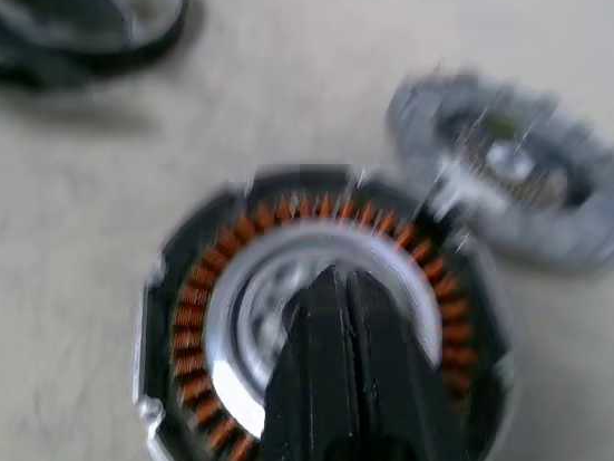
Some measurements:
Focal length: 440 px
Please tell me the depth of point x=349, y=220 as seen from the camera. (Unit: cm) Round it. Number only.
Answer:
11
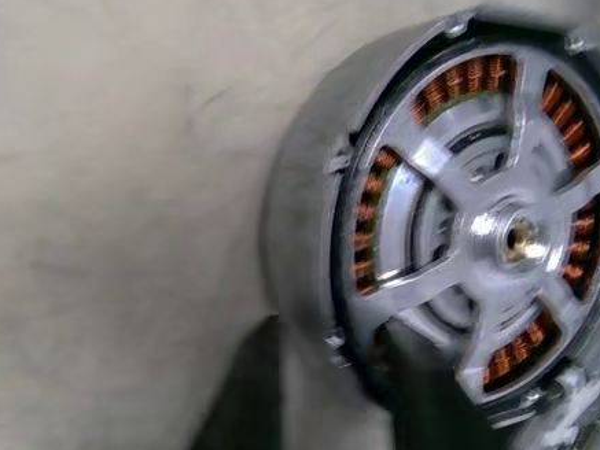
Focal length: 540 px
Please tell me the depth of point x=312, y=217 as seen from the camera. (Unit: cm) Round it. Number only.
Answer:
9
